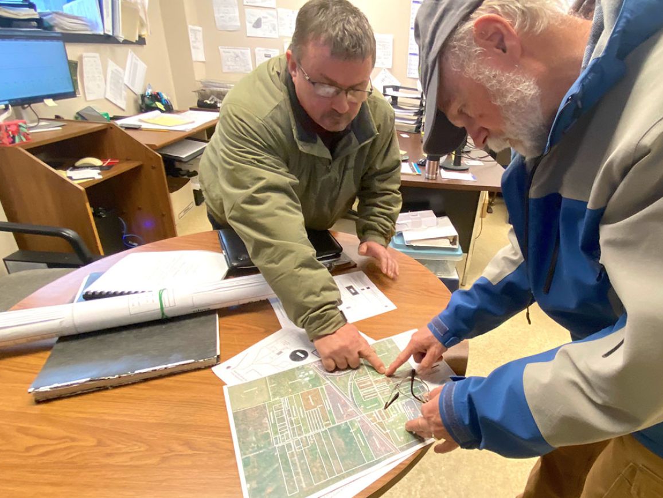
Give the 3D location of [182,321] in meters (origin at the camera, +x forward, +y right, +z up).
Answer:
(0.92, -0.33, -0.16)

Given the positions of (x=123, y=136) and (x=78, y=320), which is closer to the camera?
(x=78, y=320)

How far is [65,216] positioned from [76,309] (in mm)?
1317

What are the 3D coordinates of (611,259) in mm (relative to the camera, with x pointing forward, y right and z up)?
(486, 332, -12)

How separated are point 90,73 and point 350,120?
2377 mm

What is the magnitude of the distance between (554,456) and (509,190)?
0.72 meters

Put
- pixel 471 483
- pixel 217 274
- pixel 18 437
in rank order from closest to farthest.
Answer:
1. pixel 18 437
2. pixel 217 274
3. pixel 471 483

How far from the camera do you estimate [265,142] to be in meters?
1.03

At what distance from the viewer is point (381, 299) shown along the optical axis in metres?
1.03

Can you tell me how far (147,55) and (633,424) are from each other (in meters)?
3.73

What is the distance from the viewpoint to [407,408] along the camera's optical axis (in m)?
0.74

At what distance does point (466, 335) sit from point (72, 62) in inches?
110

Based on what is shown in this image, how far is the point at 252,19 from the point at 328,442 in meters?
3.62

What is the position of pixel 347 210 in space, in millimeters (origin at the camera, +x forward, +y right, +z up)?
(1419, 55, 133)

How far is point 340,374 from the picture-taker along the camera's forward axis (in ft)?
2.64

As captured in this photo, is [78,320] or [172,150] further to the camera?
[172,150]

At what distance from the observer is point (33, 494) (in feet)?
1.91

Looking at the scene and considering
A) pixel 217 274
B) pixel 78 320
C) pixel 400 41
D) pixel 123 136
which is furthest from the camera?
pixel 400 41

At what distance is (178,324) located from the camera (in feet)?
2.98

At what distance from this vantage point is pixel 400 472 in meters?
0.63

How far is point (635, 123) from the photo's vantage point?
45 centimetres

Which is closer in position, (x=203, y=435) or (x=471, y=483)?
(x=203, y=435)

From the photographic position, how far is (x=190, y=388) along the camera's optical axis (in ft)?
2.50
